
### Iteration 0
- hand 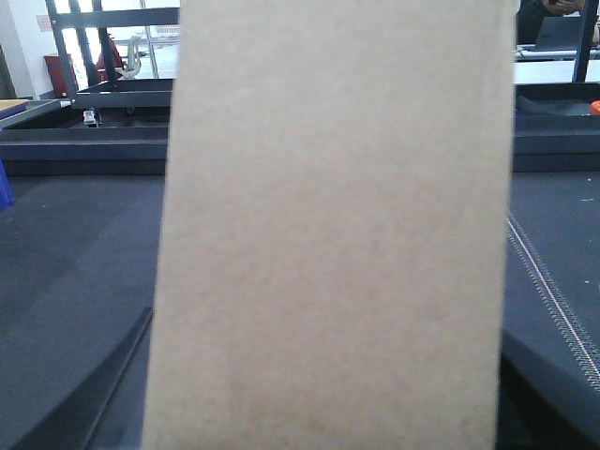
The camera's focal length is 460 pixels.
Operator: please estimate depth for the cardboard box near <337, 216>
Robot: 7.6 cm

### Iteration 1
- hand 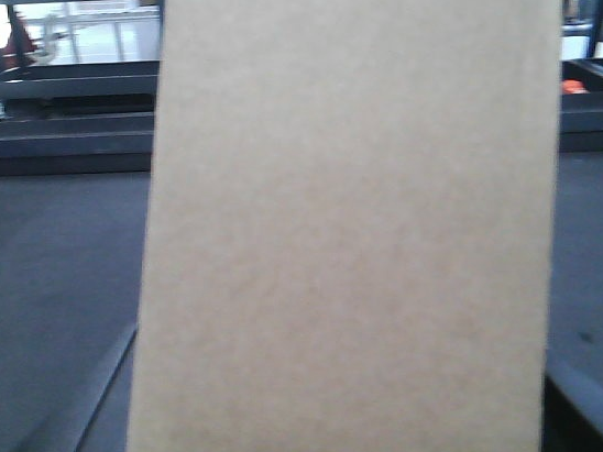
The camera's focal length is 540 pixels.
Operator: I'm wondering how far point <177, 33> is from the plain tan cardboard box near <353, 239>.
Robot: 3.9 cm
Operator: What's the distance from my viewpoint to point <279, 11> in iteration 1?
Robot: 7.7 cm
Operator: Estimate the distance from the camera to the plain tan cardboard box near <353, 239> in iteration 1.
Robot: 7.7 cm
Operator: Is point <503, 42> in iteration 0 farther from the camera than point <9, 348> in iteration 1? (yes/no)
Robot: no
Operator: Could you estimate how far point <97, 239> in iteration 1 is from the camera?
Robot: 80.7 cm
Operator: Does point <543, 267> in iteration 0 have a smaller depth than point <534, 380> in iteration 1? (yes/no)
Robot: no
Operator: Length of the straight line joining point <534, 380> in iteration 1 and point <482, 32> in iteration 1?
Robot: 4.9 cm
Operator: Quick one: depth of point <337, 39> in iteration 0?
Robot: 7.7 cm
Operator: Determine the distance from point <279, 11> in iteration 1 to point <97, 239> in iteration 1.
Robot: 78.9 cm
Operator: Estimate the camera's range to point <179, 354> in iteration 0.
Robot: 7.9 cm
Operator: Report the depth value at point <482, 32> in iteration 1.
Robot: 7.6 cm
